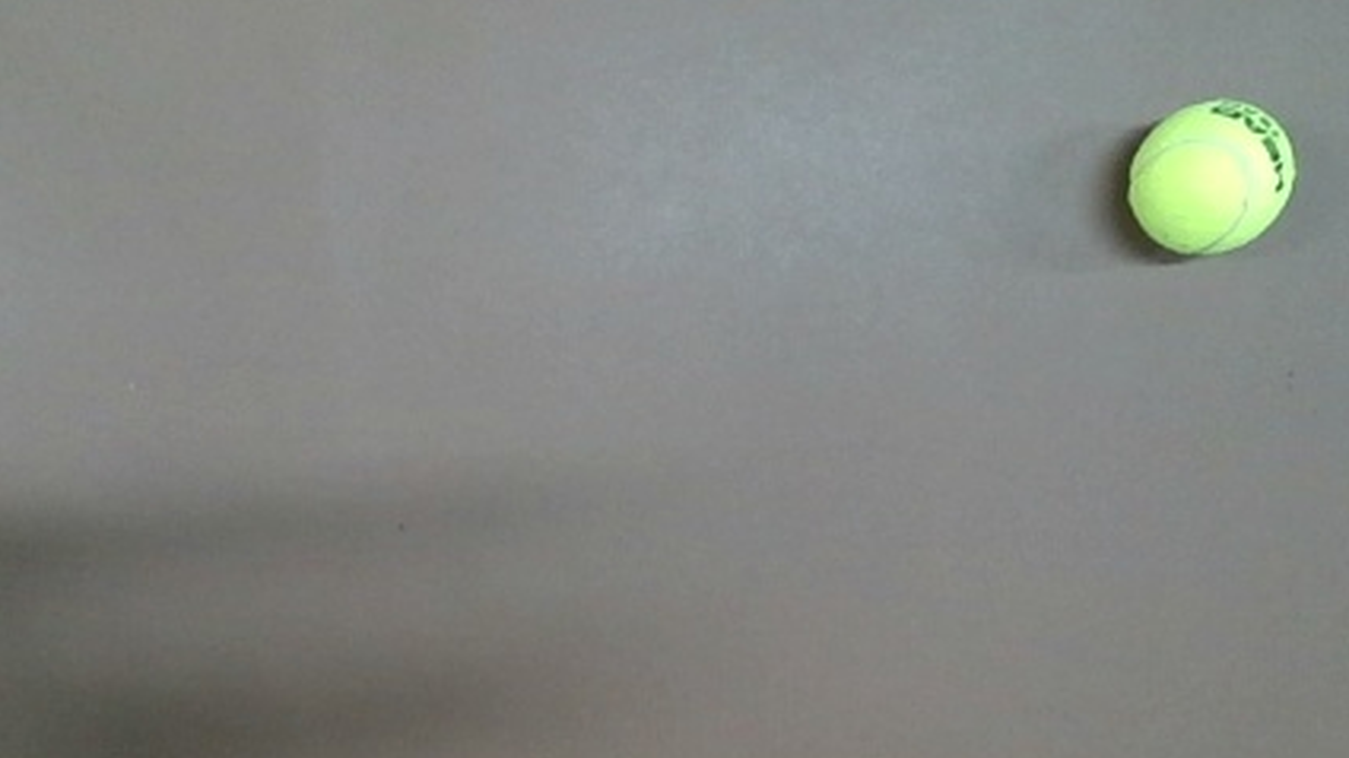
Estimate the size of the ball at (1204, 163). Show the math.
Real size ~ 6.4 cm
Edges: (1178, 111), (1243, 241)
Size in pixels = sqrt((1243 - 1178)**2 + (241 - 111)**2) = 145 px
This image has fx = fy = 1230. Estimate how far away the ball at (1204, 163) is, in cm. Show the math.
Distance = focal length * real size / size in pixels = 1230 * 6.4 / 145 = 54.3 cm
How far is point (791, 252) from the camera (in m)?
0.594
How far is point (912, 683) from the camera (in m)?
0.641
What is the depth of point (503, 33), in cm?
57.6
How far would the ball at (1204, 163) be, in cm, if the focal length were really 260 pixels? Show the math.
Distance = focal length * real size / size in pixels = 260 * 6.4 / 145 = 11.5 cm
